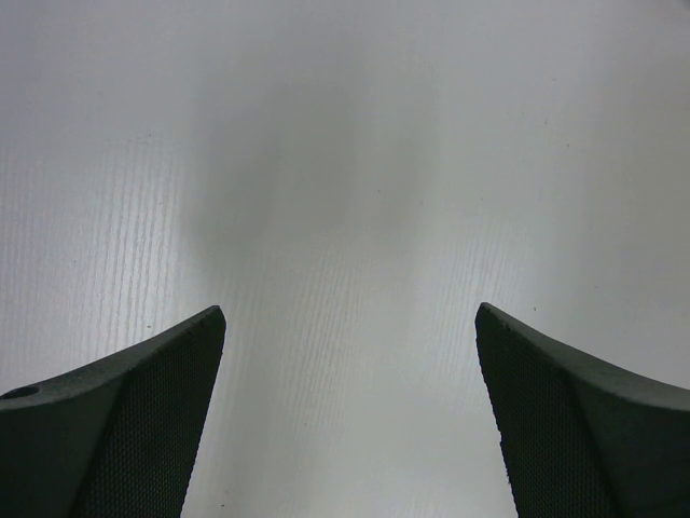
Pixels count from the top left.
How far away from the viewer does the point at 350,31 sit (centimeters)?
roughly 27.7 cm
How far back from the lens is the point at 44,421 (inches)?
roughly 2.5 in
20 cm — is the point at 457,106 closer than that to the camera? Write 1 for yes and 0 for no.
0
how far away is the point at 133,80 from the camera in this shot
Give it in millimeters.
roughly 243 mm
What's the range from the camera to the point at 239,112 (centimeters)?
roughly 26.4 cm
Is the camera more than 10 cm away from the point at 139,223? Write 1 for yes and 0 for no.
1
